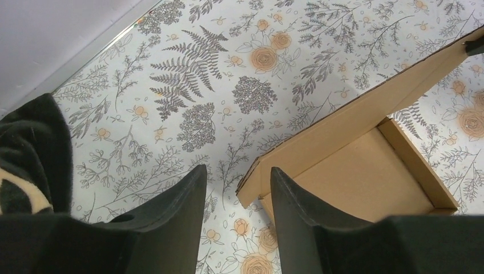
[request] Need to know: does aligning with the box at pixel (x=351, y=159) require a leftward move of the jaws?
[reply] No
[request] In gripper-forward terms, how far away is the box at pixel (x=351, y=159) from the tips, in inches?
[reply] Roughly 4.4 in ahead of the tips.
